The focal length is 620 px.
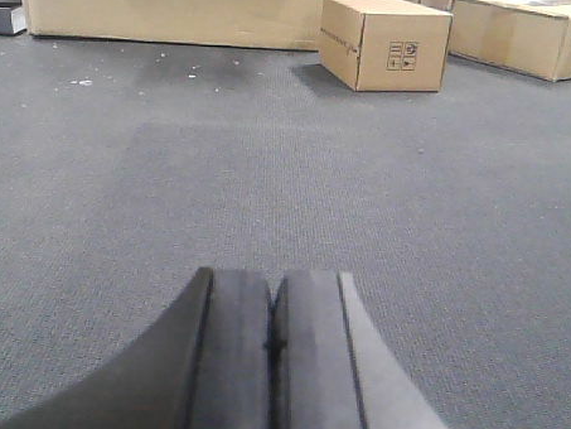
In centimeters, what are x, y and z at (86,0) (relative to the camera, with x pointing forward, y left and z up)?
(88.1, 28.8, 31.0)

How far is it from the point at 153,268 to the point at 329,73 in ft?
1.740

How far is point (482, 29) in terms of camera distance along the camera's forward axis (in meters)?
0.941

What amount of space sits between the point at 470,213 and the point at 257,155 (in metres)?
0.187

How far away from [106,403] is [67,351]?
0.246m

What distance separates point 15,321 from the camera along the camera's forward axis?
1.051 ft

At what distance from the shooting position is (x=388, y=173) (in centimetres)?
53.6

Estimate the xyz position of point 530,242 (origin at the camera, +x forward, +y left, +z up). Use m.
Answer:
(0.443, -0.169, -0.019)

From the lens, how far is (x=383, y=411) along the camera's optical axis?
8.2cm

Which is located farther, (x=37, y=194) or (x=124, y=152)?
(x=124, y=152)

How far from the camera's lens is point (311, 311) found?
0.342 ft

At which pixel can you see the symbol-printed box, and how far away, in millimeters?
[387,42], 736 millimeters

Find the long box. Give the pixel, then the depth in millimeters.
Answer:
(559, 32), 852 millimeters

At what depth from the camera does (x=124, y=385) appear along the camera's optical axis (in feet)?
0.267

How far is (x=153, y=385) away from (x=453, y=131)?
0.608 metres

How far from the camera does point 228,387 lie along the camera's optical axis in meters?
0.087

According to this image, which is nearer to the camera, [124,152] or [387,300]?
[387,300]

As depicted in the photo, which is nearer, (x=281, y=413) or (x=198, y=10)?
(x=281, y=413)

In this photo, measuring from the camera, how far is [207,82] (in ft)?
2.486
